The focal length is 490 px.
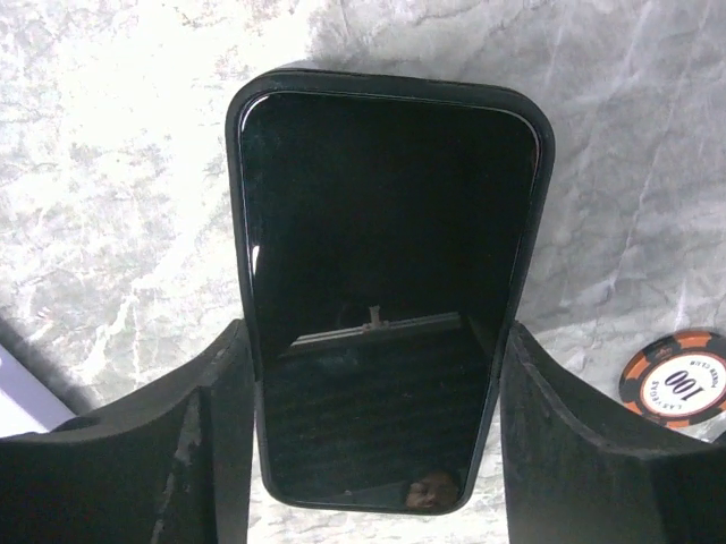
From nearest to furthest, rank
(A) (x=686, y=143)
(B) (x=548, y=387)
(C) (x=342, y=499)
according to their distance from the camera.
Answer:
(B) (x=548, y=387), (A) (x=686, y=143), (C) (x=342, y=499)

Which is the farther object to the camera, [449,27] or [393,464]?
[393,464]

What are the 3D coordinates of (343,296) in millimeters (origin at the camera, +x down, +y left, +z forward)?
(7, 5, 136)

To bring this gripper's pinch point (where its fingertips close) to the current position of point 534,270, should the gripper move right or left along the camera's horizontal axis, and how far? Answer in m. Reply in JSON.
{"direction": "right", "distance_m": 0.042}

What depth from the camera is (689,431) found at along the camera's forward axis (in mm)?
165

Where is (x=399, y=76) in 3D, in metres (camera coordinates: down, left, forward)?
(-0.044, -0.009, 0.111)

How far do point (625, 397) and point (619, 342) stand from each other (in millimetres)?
23

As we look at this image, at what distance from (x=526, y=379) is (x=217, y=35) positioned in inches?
4.02

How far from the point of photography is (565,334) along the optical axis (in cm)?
14.8

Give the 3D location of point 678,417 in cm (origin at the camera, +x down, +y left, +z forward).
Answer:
(5.0, -10.9, 15.9)

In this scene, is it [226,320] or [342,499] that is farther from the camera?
[342,499]

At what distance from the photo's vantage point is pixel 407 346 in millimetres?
144

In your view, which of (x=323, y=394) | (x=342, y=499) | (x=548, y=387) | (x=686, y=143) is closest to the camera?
(x=548, y=387)

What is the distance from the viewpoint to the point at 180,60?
0.387 feet

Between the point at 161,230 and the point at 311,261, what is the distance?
1.76 inches

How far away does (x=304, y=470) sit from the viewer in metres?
0.174

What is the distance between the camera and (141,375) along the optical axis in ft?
0.563

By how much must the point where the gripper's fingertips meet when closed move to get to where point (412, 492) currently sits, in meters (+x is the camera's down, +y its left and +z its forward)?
(0.063, -0.011, 0.030)

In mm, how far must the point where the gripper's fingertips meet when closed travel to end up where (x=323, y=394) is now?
29

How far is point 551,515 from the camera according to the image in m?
0.082

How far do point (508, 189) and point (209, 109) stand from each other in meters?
0.076

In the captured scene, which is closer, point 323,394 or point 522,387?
point 522,387

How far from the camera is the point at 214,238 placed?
0.142 metres

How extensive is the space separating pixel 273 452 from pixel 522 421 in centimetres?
9.8

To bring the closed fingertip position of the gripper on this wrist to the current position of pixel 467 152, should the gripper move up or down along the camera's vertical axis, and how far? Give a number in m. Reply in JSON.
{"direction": "up", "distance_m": 0.046}

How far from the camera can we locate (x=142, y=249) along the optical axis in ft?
0.478

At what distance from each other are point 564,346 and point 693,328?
0.130 feet
